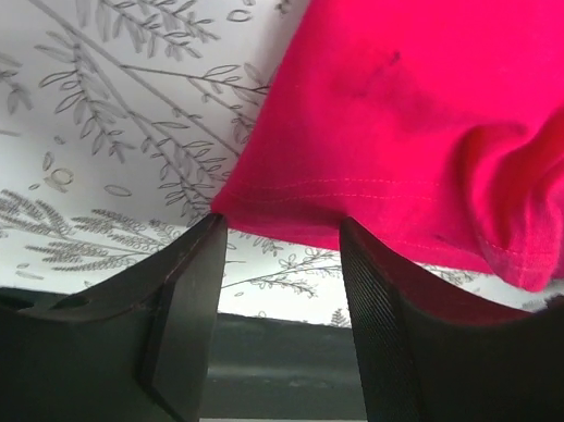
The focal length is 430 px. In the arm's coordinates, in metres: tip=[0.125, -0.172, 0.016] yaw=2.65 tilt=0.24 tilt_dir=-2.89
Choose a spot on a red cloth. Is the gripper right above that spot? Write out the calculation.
Red cloth: pixel (451, 104)
Where the gripper would land: (278, 225)
Offset right in the image ~ 0.049 m
Offset up in the image ~ 0.047 m
Image right, in the arm's axes = (cos(yaw), sin(yaw)) = (cos(2.65), sin(2.65)) = (-0.882, 0.472)
Image up, in the arm's axes = (-sin(yaw), cos(yaw)) = (-0.472, -0.882)
Move = offset right * image right + offset up * image up = 0.049 * (-0.882, 0.472) + 0.047 * (-0.472, -0.882) = (-0.065, -0.018) m
Goal = tip + move = (0.125, -0.172) + (-0.065, -0.018) = (0.060, -0.190) m
Length of the move = sqrt((-0.065)**2 + (-0.018)**2) = 0.067 m
Lined up (within 0.02 m)? 0.067 >= 0.02, so no
